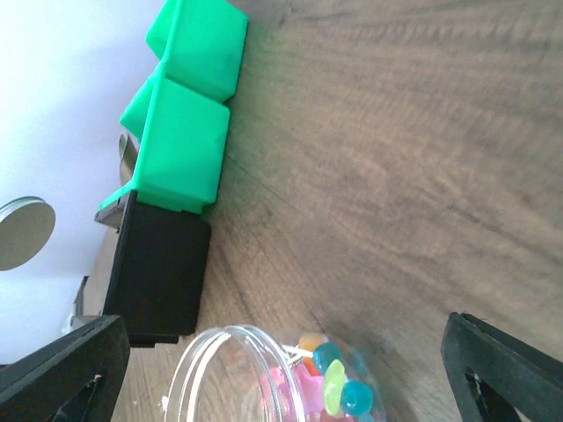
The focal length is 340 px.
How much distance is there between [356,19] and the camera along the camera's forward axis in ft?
0.761

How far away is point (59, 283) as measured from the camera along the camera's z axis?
79.9 cm

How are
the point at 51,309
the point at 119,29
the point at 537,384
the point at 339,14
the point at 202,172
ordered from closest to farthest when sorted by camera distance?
the point at 537,384, the point at 339,14, the point at 202,172, the point at 119,29, the point at 51,309

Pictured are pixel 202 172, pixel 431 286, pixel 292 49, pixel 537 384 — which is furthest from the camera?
pixel 202 172

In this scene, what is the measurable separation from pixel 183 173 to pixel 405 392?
240mm

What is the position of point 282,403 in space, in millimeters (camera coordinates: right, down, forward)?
(1, 69, 123)

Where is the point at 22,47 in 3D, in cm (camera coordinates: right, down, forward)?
(-44.4, -28.1, 58.6)

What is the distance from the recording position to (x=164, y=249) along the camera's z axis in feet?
0.945

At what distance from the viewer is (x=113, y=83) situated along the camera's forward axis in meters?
0.668

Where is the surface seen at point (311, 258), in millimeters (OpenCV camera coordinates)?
(19, 28, 206)

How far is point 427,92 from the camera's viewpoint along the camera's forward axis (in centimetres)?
17.0

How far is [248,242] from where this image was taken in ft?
0.879

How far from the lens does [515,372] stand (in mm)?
66

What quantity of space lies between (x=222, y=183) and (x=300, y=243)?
0.143 meters

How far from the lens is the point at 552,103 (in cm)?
12.6

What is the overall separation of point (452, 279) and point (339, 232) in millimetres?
69

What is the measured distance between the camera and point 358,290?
17.3 centimetres

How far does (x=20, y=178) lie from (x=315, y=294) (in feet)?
2.365

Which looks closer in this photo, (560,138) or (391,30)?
(560,138)

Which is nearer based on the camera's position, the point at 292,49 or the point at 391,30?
the point at 391,30

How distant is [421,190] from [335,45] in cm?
14.0

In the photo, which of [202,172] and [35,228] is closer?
[202,172]
